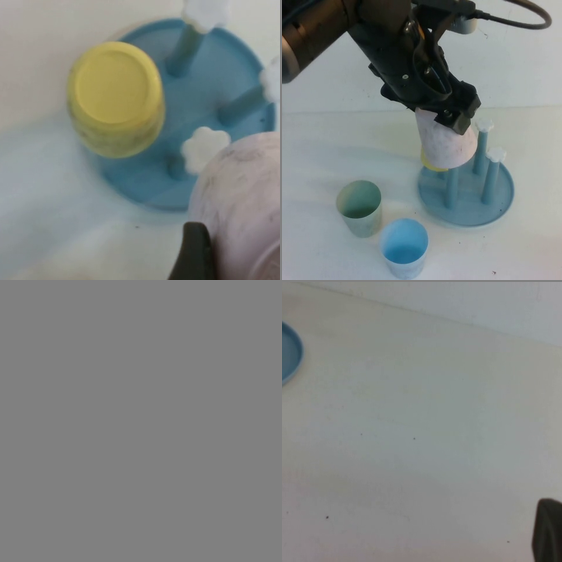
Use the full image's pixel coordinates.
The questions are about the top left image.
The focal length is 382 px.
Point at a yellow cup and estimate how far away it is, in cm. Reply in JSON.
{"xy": [115, 96], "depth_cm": 22.2}
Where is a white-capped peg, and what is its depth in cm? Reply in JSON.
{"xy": [206, 147], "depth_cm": 23.0}
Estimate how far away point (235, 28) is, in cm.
39.7
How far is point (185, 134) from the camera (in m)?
0.372
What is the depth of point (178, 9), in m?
0.394
